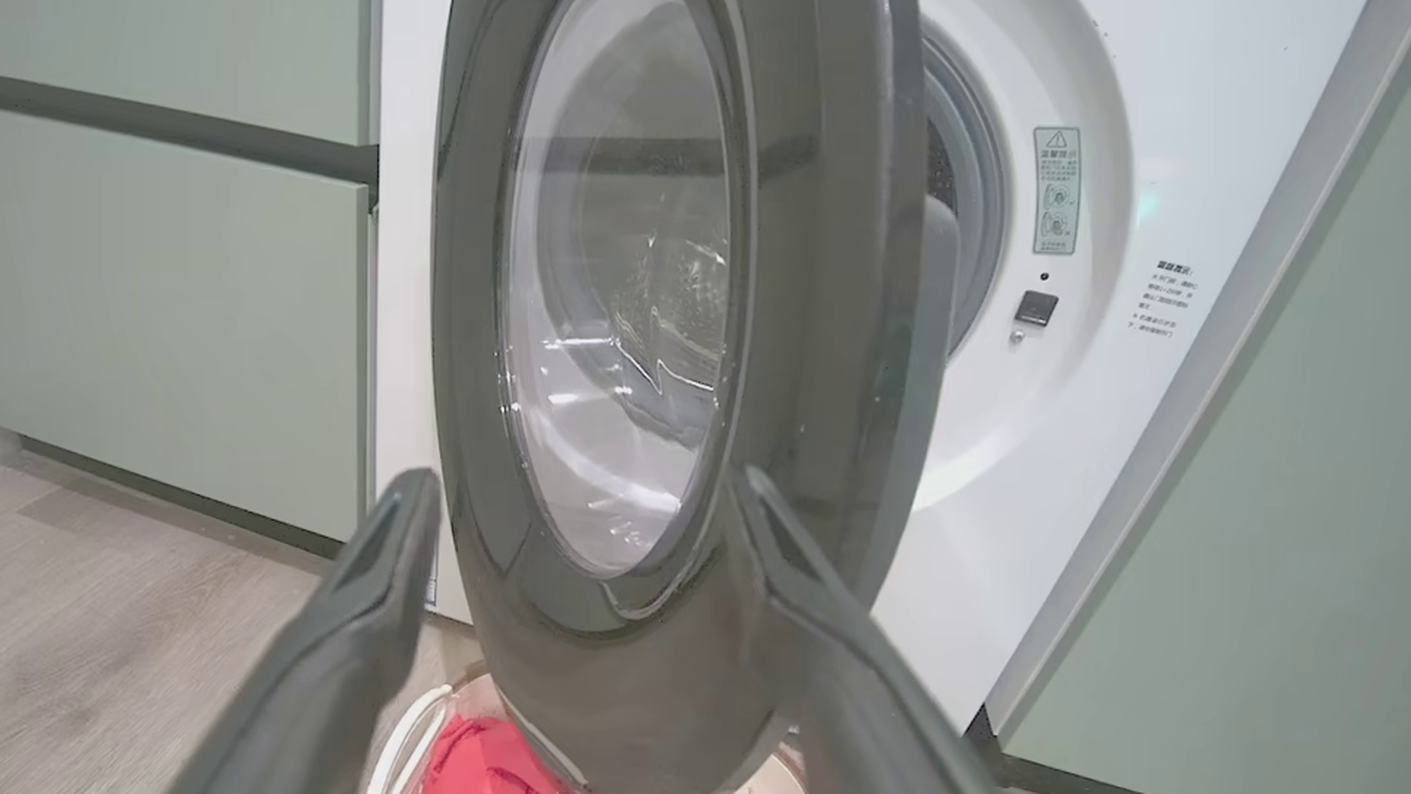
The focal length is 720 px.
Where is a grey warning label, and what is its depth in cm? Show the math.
Pixel: (1056, 141)
Edges: (1057, 127), (1057, 253)
Apparent size = 253 - 127 = 126 px
Actual size ≈ 8.1 cm
Distance = focal length * actual size / apparent size = 720 * 8.1 / 126 = 46.3 cm
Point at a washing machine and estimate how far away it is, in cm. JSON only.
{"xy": [1114, 75], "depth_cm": 41.8}
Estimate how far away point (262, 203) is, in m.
0.622
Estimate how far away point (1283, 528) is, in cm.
50.2
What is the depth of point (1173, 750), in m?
0.607
